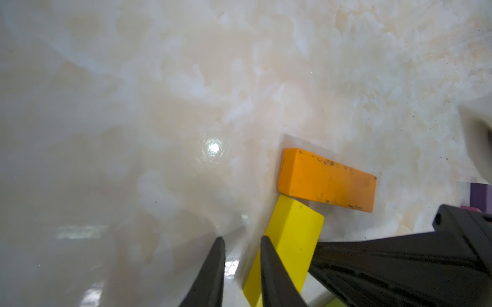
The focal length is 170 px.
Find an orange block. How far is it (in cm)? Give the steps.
Pixel: (313, 178)
Edge pixels: (323, 202), (332, 161)
Apparent size = sqrt((332 - 323)**2 + (202 - 161)**2) = 42 px
Actual size ~ 2.7 cm
Distance = focal length * actual size / apparent size = 170 * 2.7 / 42 = 10.9 cm
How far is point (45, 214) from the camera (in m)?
0.069
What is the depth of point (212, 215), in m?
0.098
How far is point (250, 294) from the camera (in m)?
0.098
